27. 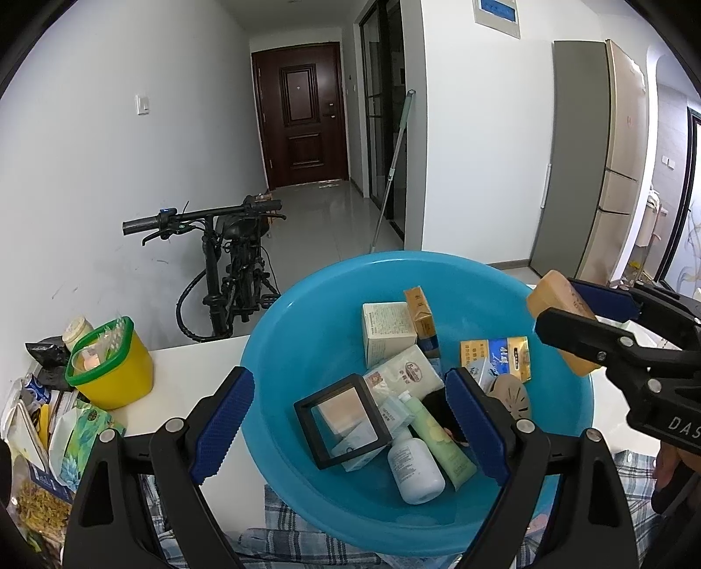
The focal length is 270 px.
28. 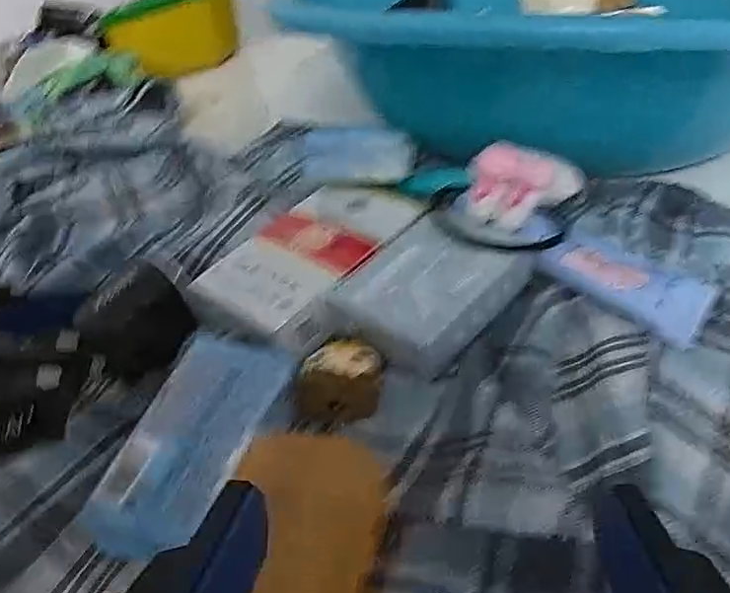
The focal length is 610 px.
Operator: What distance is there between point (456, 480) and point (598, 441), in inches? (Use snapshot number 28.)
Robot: 1.8
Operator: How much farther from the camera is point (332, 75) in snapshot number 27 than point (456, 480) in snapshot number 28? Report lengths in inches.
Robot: 102.9
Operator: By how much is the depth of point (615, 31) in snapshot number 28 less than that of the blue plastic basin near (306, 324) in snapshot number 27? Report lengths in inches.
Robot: 4.7
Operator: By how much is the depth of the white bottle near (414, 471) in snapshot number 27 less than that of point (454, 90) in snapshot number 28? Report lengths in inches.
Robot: 2.6
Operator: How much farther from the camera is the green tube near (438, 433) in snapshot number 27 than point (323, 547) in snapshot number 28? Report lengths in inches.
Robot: 3.2
